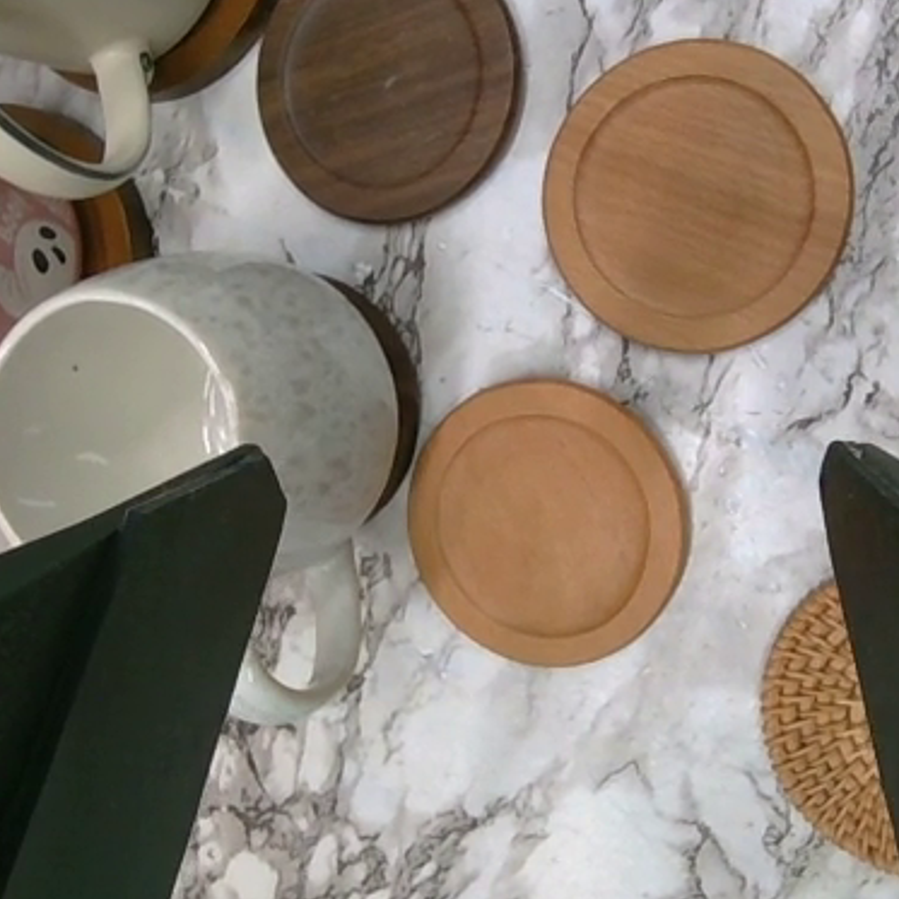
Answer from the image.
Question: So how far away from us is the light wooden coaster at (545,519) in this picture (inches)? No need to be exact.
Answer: Approx. 11 in

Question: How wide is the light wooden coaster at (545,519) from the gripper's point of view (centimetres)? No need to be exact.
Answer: Approx. 9 cm

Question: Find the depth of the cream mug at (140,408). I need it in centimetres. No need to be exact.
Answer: Approx. 28 cm

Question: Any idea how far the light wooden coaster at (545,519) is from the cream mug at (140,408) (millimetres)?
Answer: Approx. 127 mm

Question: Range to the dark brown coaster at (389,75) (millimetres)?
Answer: Approx. 294 mm

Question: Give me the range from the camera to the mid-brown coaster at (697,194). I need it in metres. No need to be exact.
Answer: Approx. 0.27 m

